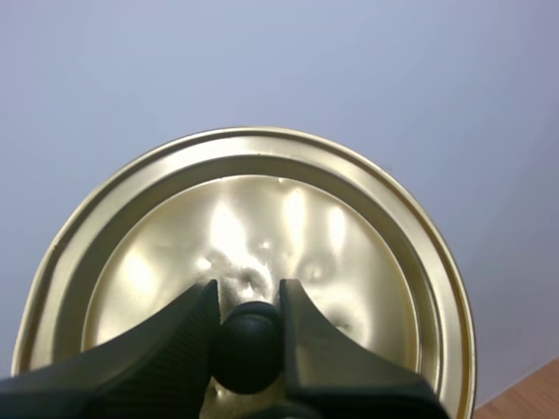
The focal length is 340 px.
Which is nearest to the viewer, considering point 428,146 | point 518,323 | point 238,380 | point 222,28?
point 238,380

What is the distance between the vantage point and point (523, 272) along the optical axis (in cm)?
47.3

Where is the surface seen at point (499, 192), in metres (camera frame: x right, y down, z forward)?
(0.262, -0.020, 0.414)

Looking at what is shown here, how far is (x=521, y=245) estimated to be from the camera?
453 mm

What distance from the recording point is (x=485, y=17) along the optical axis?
336 millimetres

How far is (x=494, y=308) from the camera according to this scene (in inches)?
19.03

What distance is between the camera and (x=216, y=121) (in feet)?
1.01

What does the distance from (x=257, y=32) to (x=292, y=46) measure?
33mm

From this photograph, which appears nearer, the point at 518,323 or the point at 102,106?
the point at 102,106

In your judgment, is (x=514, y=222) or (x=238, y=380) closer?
(x=238, y=380)

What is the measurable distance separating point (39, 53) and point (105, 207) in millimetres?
216

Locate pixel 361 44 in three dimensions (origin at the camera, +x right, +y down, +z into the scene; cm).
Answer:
(7.1, -15.4, 31.6)

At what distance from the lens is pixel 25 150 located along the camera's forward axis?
28.5 cm

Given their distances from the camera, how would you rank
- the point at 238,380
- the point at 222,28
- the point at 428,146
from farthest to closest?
the point at 428,146, the point at 222,28, the point at 238,380

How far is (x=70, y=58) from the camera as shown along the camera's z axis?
27.2 centimetres

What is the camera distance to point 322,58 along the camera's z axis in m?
0.31

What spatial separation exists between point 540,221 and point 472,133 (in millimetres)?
177

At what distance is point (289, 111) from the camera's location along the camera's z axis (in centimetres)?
32.1

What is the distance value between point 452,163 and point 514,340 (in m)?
0.33

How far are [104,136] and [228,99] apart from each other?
0.11m

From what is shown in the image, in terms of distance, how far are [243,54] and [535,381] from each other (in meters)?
0.65

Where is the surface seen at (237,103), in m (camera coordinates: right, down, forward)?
(-0.044, -0.096, 0.308)

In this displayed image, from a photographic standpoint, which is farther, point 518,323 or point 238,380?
point 518,323
